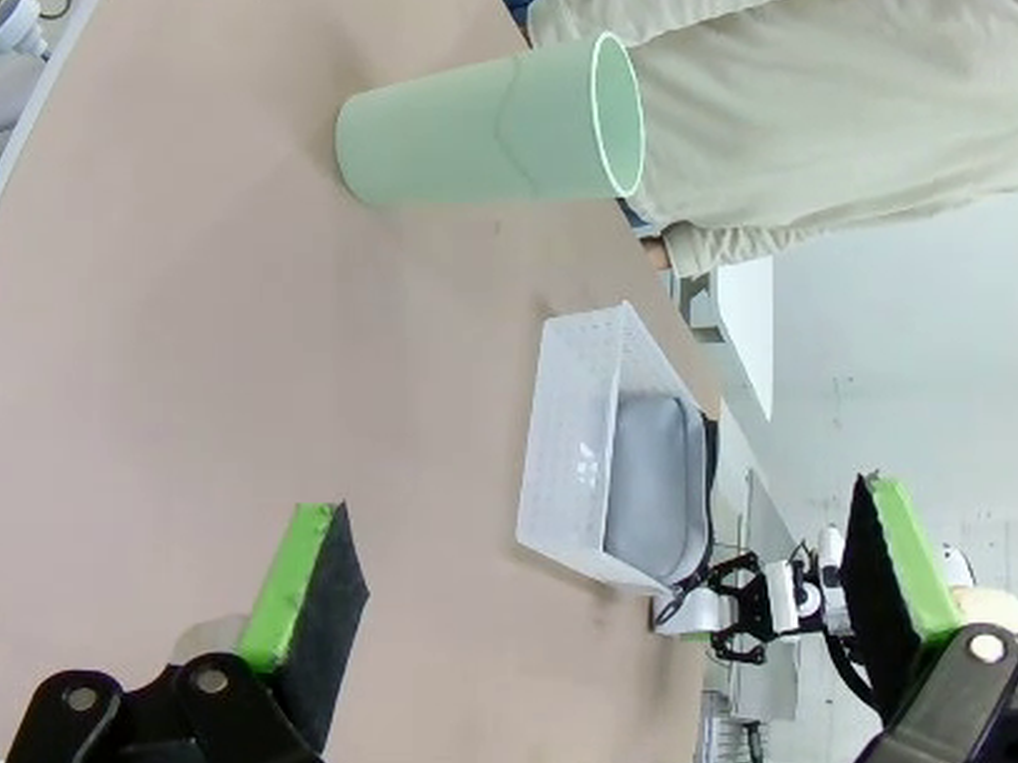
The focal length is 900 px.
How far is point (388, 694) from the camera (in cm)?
49.4
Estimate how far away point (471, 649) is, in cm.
59.1
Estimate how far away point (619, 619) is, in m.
0.88
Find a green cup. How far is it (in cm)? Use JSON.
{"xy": [486, 136], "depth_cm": 45.6}
